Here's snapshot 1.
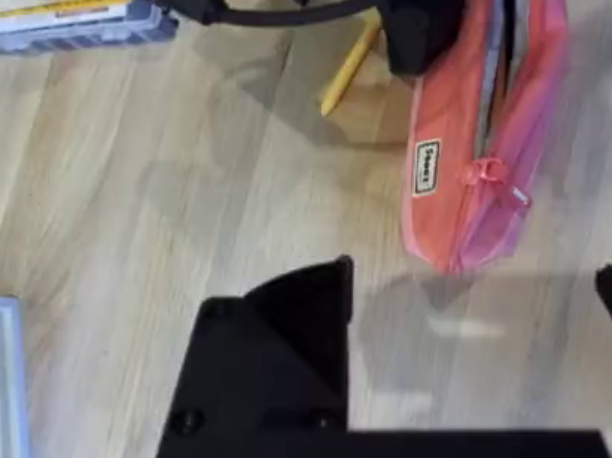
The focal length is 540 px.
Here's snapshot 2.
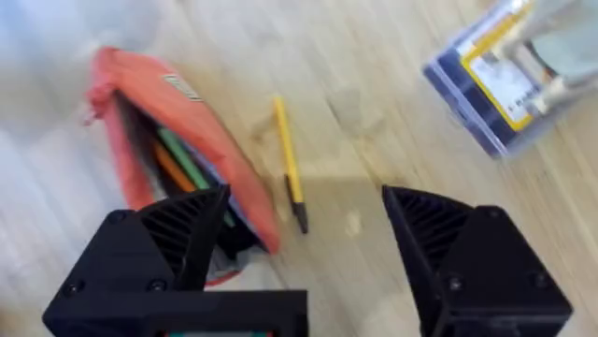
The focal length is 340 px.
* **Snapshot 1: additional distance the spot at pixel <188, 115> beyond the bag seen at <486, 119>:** 16.3cm
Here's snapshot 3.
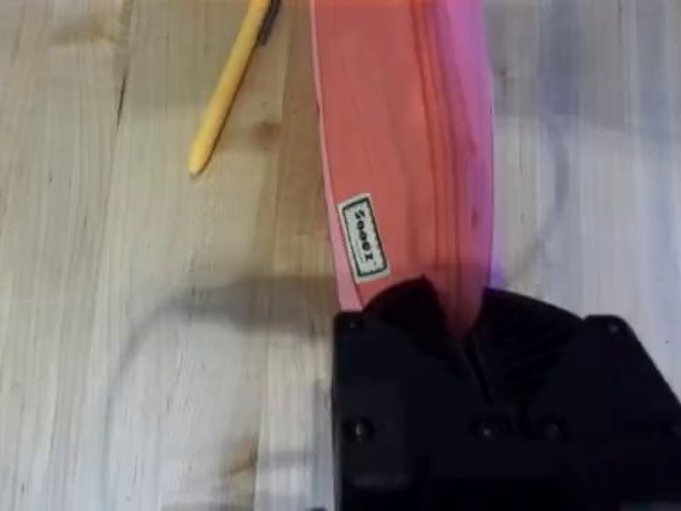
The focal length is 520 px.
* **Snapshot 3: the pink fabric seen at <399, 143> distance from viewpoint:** 19.6cm
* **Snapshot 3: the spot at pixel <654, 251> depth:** 27.2cm
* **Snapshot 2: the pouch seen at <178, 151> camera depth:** 31.9cm
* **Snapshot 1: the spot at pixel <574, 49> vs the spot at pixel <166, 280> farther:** The spot at pixel <166, 280>
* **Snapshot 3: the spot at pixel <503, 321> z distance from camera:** 16.8cm
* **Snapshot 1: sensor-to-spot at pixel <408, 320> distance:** 37.7cm
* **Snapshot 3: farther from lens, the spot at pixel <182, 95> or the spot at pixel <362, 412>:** The spot at pixel <182, 95>
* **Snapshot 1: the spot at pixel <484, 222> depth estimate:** 31.9cm
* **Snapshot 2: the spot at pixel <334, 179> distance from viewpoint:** 36.5cm
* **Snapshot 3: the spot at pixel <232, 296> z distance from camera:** 26.9cm
